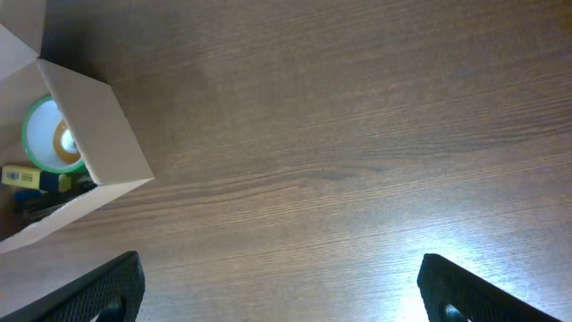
Right or left: which way to slide the gripper toward the box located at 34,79?
left
With 11 centimetres more along my pointing direction, would I still be short of the box? Return a boolean.
True
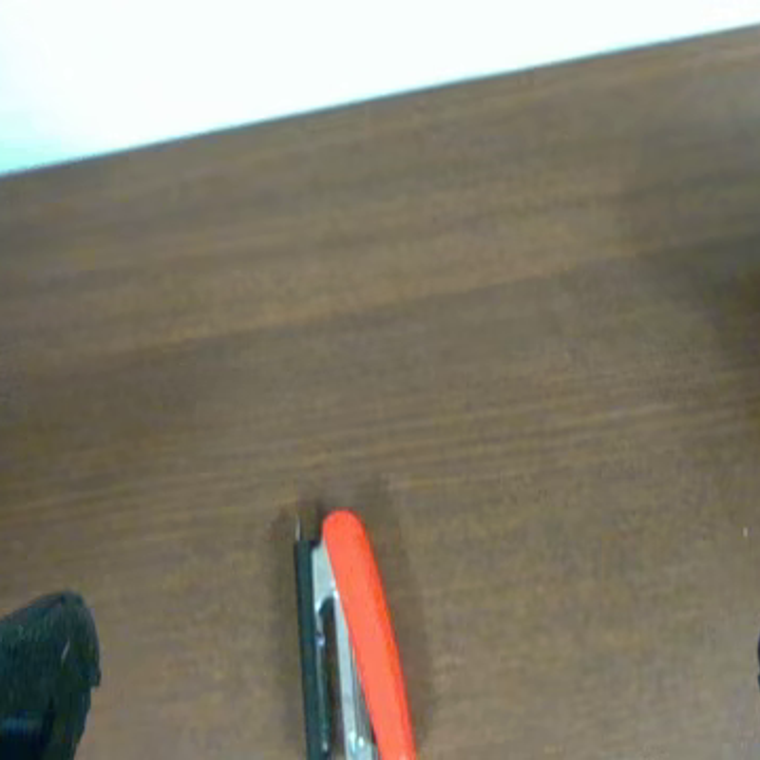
Right or left: which way to slide the gripper toward the stapler located at 359,729?
left
With 14 centimetres more along my pointing direction, would I still be short of the stapler located at 359,729? Return a boolean.
False
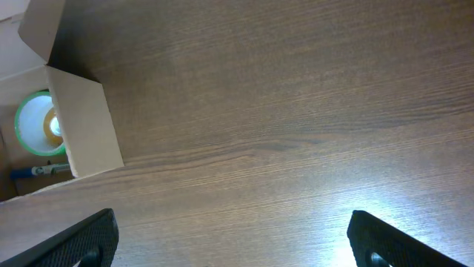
Right or left: which way to slide the gripper toward the box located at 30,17?
left
With 50 centimetres more along my pointing direction, would I still be short of the box? Return a boolean.
False
